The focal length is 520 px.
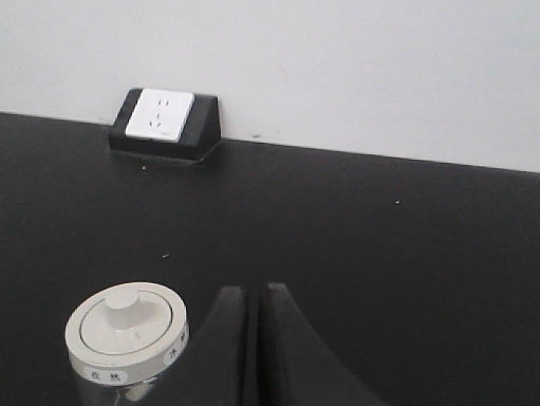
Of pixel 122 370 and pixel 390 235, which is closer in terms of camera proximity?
pixel 122 370

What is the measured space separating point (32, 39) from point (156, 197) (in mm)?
390

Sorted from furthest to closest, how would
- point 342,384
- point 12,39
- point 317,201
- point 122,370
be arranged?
1. point 12,39
2. point 317,201
3. point 122,370
4. point 342,384

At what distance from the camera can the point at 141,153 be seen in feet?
2.48

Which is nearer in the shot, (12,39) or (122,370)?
(122,370)

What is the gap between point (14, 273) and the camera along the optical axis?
52.2 centimetres

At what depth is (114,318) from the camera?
0.33m

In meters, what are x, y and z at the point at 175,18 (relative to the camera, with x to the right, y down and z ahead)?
(-0.134, -0.264, 0.733)

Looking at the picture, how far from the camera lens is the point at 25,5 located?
794 millimetres

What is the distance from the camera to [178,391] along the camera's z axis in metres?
0.08

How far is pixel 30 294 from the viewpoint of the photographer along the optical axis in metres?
0.49

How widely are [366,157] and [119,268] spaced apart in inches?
15.08

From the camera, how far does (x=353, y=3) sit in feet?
2.15

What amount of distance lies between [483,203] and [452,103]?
14.3 centimetres

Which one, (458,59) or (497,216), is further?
(458,59)

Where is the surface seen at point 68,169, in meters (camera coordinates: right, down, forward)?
(-0.283, -0.047, 0.718)

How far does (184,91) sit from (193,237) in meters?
0.30

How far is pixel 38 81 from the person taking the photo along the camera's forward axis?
2.826 feet

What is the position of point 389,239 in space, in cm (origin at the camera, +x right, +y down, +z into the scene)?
(12.9, 4.0, 56.8)

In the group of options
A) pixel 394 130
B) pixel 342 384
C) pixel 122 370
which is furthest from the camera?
pixel 394 130

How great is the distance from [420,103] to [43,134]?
0.58 metres

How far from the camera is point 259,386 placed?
0.340 feet

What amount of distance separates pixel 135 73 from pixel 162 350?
1.888 feet
